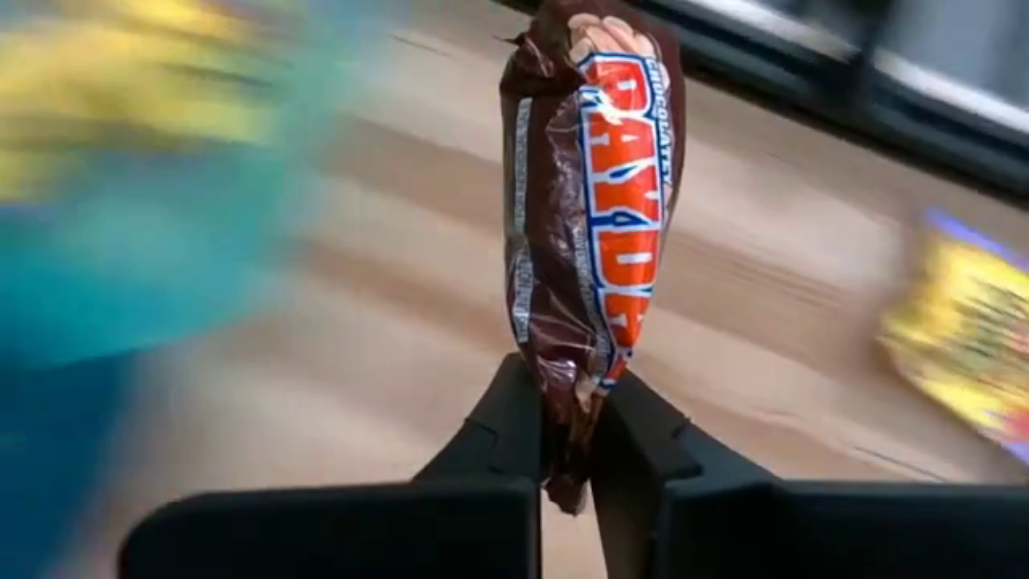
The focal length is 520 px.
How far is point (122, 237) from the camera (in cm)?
21.5
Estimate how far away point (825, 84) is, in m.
0.205
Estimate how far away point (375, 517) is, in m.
0.035
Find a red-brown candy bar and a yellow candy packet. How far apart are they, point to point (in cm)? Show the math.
Red-brown candy bar: at (590, 86), depth ≈ 7.7 cm
Yellow candy packet: at (955, 330), depth ≈ 20.3 cm
Gap across the image ≈ 16.6 cm
Depth gap = 20.3 − 7.7 = 12.6 cm
Distance = √(gap across the image² + depth gap²) = √(16.6² + 12.6²) = 20.8 cm
